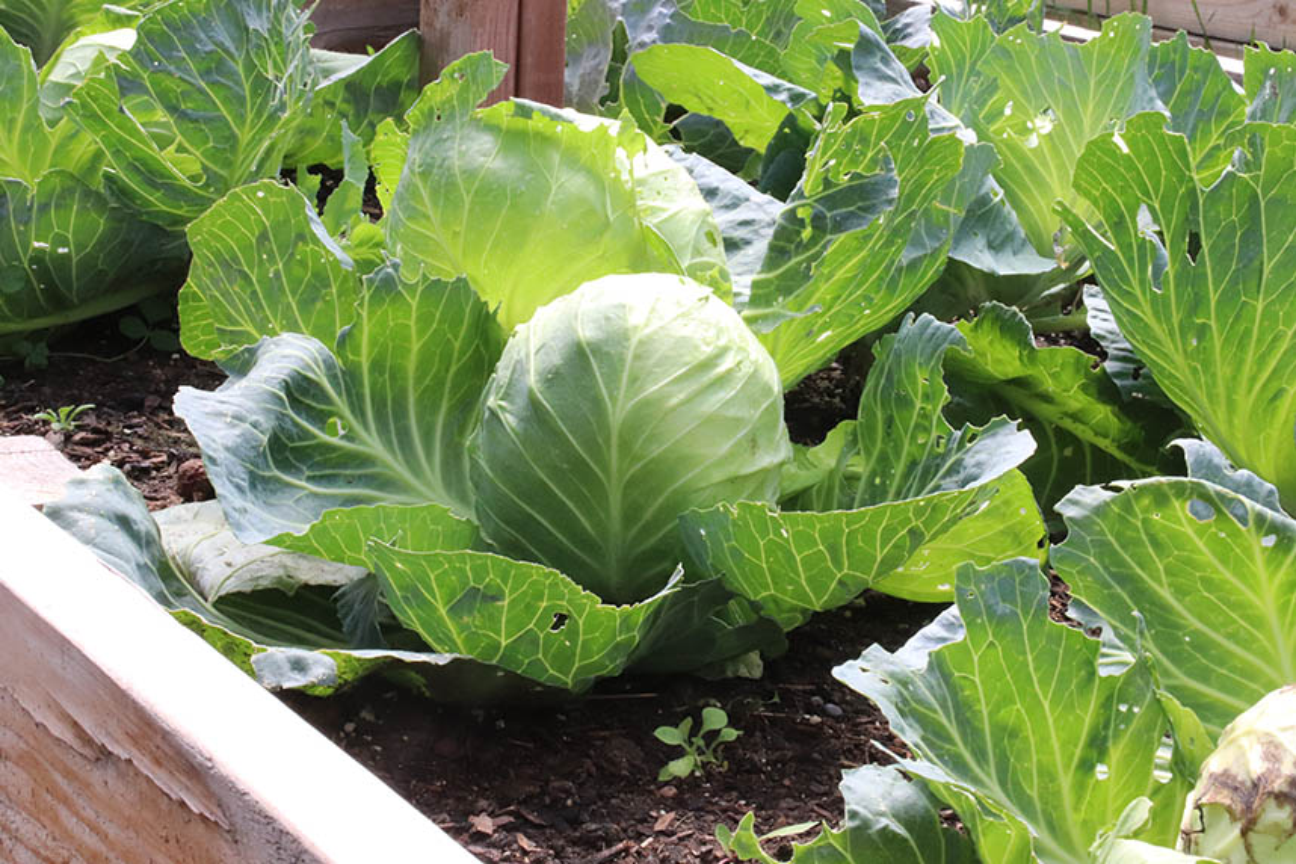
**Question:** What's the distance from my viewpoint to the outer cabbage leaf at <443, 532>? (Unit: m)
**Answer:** 1.162 m.

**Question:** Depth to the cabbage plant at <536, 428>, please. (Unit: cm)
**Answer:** 113.7 cm.

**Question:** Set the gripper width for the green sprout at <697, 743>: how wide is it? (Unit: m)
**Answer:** 0.045 m.

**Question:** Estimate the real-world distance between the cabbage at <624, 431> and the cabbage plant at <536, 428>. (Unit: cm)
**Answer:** 4.3 cm.

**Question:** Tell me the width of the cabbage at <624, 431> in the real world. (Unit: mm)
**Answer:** 165 mm.

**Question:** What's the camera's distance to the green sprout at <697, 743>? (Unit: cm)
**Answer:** 115.2 cm.

